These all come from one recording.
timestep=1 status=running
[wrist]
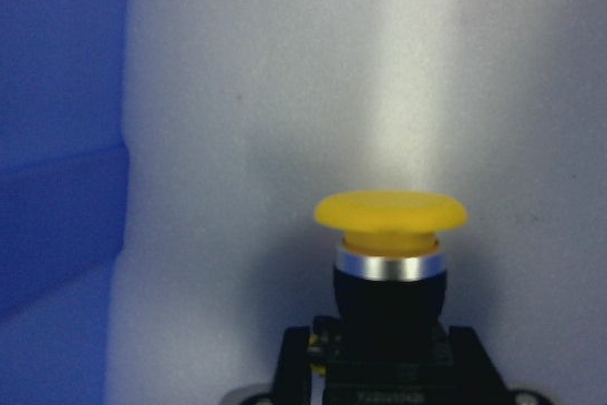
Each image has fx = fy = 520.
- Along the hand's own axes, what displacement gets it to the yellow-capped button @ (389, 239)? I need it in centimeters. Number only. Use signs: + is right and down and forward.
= (0.1, -4.3, -2.1)
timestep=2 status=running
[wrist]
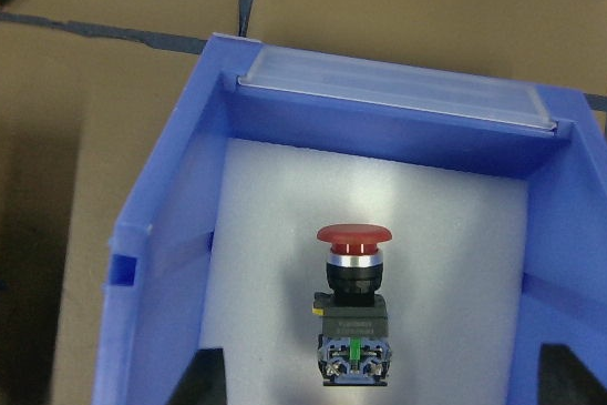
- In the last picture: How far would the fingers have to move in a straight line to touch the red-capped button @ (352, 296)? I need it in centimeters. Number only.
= 9.1
